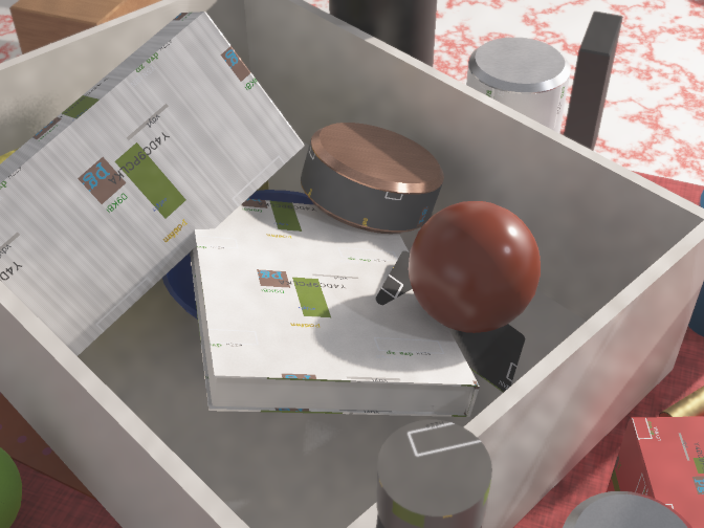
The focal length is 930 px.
Seen from the camera, which is farther off, the book at (316,321) or the can at (371,178)?
The can
How far does the battery at (703,399) lie from the point of view of this shot? (in centimetres) Round it.
53 centimeters
Using depth, how far is point (591,323) from the battery at (703,399)? (in centimetres) Round it.
15 centimeters
Need depth of point (313,0) from the camera. (in centimetres) Round it.
267 centimeters
Give the depth of point (597,374) relative to the camera. (in centimetres) Round it.
46 centimeters
Please report the distance between the lens and point (650,473). (in centimetres) Round it.
43 centimeters
